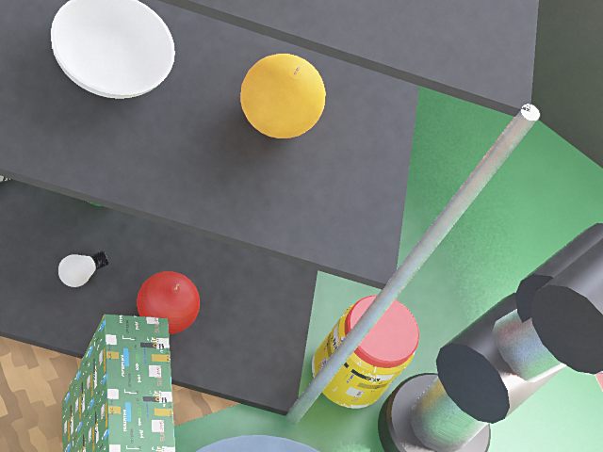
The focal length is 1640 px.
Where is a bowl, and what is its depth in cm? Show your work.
Location: (112, 46)
Endpoints: (53, 49), (173, 49)
Apparent span = 173 − 53 = 120 px
Real span ≈ 11.2 cm
Distance from the camera = focal length × real span ÷ apparent span = 1640 × 11.2 ÷ 120 = 153.1 cm
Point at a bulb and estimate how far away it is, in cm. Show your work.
Location: (80, 267)
Endpoints: (73, 254), (90, 275)
Apparent span = √((90 − 73)² + (275 − 254)²) = 27 px
Real span ≈ 2.8 cm
Distance from the camera = focal length × real span ÷ apparent span = 1640 × 2.8 ÷ 27 = 170.1 cm
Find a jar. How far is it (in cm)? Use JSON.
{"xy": [370, 356], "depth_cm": 168.6}
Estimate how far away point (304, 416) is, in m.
1.757
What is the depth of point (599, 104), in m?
2.006
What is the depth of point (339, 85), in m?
1.606
